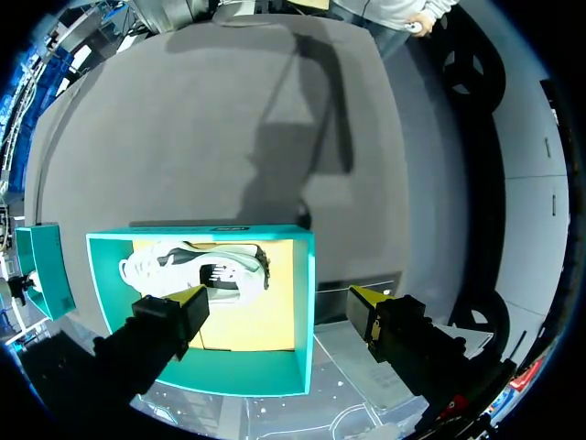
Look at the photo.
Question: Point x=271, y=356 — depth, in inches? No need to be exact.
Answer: Point x=271, y=356 lies at roughly 14 inches from the camera.

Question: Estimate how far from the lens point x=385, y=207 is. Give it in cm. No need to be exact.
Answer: Relative to the camera, point x=385, y=207 sits at a depth of 38 centimetres.

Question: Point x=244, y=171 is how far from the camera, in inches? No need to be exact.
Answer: In camera coordinates, point x=244, y=171 has a depth of 14 inches.

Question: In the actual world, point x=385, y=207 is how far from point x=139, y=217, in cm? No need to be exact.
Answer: Measured in 3D, the distance from point x=385, y=207 to point x=139, y=217 is 53 centimetres.

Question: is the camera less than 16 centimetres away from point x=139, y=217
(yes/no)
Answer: no

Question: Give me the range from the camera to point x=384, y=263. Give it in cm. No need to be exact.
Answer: The camera sees point x=384, y=263 at a depth of 39 centimetres.

